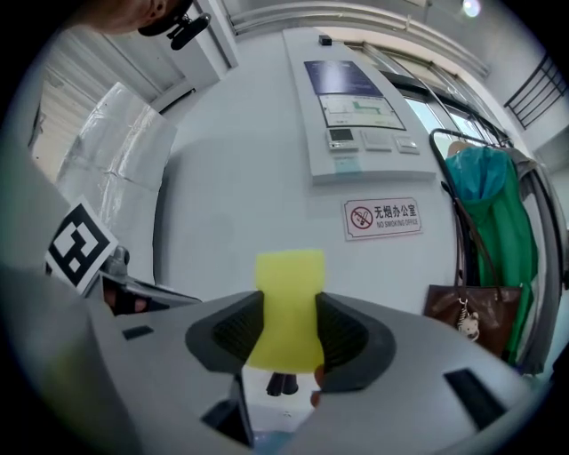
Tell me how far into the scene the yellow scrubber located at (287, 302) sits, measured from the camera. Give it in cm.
10.2cm, roughly.
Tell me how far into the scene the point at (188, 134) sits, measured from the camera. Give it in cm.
55.9cm, roughly.
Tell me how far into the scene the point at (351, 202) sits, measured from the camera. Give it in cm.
36.2cm, roughly.
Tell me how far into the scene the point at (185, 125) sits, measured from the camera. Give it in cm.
59.4cm, roughly.
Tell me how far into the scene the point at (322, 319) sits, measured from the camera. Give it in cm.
9.2cm, roughly.
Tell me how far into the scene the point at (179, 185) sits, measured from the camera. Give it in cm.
48.4cm, roughly.
